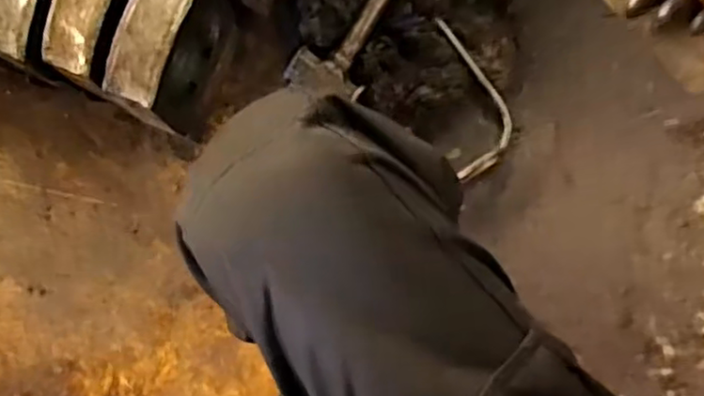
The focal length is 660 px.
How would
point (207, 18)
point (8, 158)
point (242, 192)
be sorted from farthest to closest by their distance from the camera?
point (8, 158) > point (207, 18) > point (242, 192)

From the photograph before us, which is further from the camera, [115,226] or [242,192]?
[115,226]

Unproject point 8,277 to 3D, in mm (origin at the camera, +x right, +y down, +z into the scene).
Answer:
(-448, 102, 790)

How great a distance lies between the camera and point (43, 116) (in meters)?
0.820

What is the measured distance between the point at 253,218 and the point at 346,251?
0.046 meters

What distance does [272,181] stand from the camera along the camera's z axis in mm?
303

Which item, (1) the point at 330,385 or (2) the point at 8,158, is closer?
(1) the point at 330,385

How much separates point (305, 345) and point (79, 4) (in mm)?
476

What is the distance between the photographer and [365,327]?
31.5 centimetres

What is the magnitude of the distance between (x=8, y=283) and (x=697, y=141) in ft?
2.775

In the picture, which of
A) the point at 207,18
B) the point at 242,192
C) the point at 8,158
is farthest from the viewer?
the point at 8,158

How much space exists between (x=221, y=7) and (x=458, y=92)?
285 millimetres

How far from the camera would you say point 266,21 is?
2.690 feet

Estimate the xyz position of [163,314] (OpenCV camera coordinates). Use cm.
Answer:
(-23.9, 14.8, 79.4)

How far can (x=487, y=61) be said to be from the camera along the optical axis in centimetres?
82.3

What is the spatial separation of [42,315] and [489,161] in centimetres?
58.9

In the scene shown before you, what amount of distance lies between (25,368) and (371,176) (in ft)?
2.270

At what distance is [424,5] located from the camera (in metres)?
0.803

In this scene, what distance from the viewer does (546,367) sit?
34.8cm

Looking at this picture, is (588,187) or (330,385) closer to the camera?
(330,385)

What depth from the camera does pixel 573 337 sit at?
799 millimetres

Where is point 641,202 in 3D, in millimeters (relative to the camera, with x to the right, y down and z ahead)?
(320, 8, 816)

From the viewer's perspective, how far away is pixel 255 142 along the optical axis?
324 millimetres
